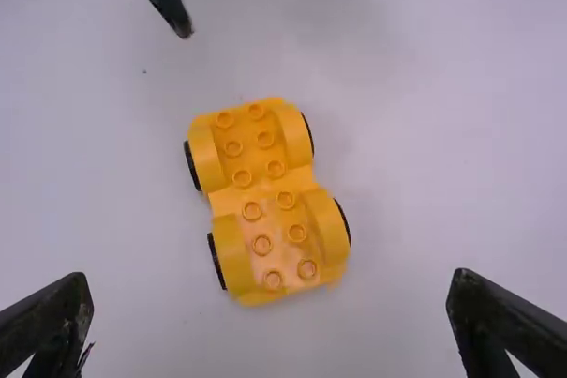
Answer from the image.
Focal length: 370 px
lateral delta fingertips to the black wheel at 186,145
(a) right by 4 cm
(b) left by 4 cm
b
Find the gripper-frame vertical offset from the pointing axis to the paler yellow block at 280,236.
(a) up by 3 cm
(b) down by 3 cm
b
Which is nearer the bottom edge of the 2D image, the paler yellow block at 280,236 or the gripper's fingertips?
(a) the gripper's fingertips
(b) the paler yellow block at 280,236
a
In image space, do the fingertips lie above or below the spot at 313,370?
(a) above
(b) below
a
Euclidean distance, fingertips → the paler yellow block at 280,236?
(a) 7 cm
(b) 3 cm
a
